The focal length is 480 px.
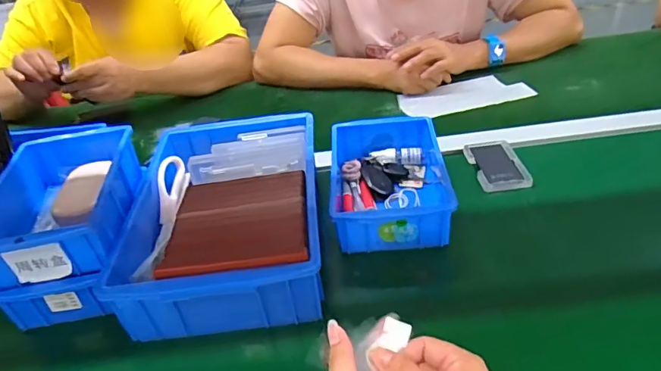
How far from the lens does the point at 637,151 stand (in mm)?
724

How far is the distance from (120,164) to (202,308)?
0.206m

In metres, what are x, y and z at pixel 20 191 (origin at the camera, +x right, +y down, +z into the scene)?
(-0.362, 0.008, 0.558)

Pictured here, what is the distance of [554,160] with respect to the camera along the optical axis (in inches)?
31.15

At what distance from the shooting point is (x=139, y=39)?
1.024 meters

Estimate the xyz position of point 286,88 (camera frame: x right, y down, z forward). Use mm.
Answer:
(-86, -190, 931)

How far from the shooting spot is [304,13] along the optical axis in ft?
3.077

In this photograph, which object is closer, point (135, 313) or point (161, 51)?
point (135, 313)

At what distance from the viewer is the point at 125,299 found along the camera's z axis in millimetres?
430

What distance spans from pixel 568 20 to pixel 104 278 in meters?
0.896

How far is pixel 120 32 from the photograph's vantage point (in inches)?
40.03

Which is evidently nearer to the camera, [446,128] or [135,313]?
[135,313]

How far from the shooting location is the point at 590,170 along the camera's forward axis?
765 millimetres

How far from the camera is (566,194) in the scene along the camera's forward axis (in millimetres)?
787

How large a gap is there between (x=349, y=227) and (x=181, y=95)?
56.5 centimetres

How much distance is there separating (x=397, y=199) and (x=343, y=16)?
1.749 feet

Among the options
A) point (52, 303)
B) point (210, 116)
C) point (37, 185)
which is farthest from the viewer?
point (210, 116)

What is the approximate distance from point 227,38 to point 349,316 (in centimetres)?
70.1

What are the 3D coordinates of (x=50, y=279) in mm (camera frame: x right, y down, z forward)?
(-274, 92, 467)

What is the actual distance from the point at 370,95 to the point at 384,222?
1.367 ft

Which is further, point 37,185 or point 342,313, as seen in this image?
point 37,185

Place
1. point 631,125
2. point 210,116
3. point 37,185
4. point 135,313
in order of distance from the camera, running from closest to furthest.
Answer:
1. point 135,313
2. point 37,185
3. point 631,125
4. point 210,116

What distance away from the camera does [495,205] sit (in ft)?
1.945
